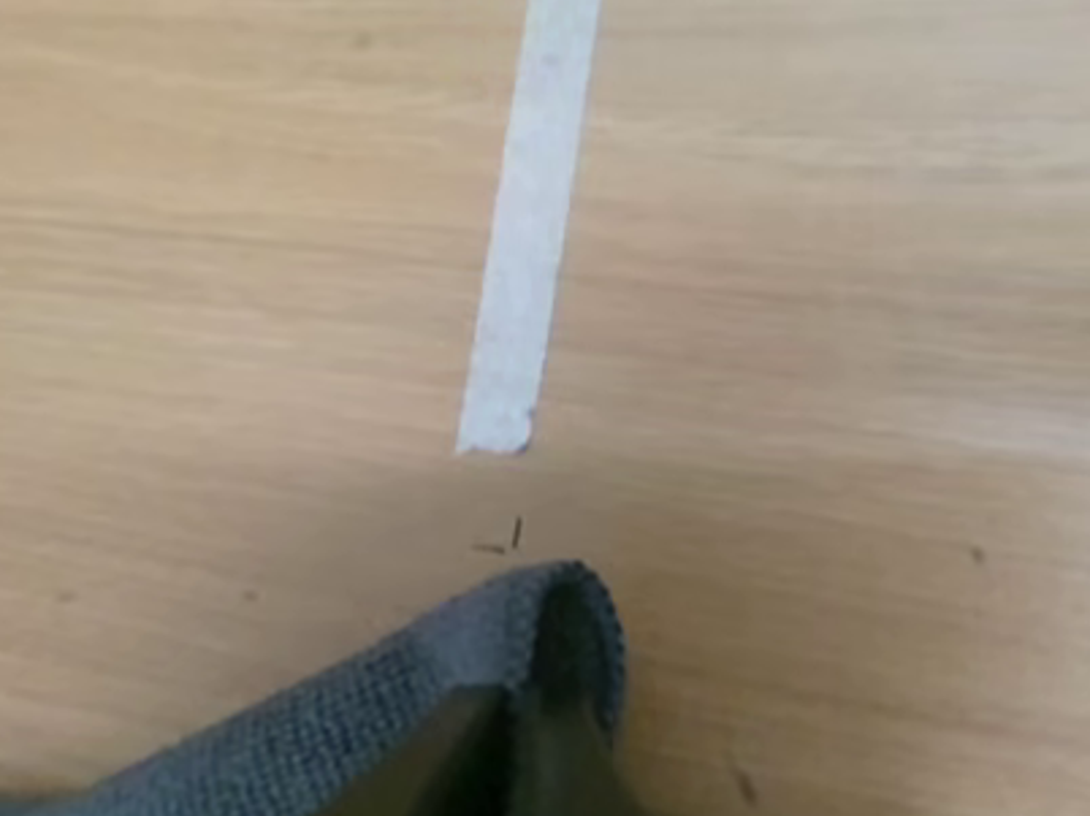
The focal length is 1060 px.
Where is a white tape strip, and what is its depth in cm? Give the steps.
Location: (543, 134)
Edge pixels: (507, 131), (579, 142)
Apparent span = √((579 − 507)² + (142 − 131)²) = 73 px
Physical span ≈ 1.2 cm
Depth = focal length × physical span / apparent span = 1060 × 1.2 / 73 = 17.4 cm
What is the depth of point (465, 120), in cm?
16.5
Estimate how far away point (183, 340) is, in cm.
17.5
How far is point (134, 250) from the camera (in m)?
0.18
